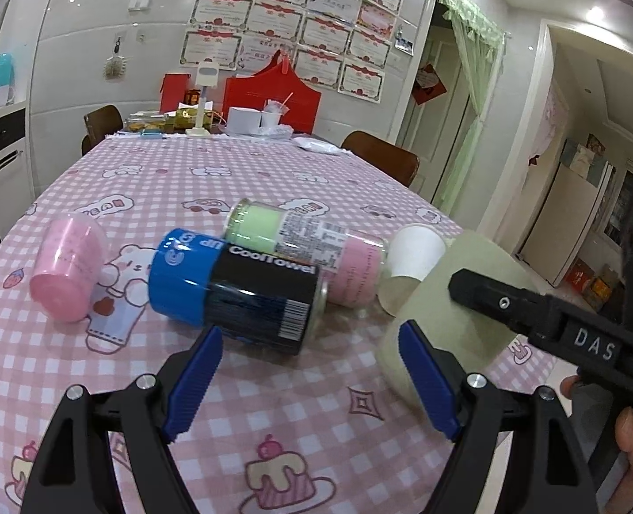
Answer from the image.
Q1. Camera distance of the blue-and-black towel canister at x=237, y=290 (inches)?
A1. Around 6.0 inches

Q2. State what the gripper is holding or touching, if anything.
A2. The gripper's jaws are open and it isn't holding anything.

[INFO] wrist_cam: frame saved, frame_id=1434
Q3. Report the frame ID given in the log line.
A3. The frame ID is 1434.

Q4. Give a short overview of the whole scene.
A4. A gripper with blue pads reaches over a table covered in a pink and white checked cloth with cartoon prints. Several cylindrical containers and cups lie on the table, with more items at its far end. Behind it are chairs, a wall with rows of certificates, and a doorway leading to another room.

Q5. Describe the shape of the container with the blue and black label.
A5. It is a cylinder, lying on its side.

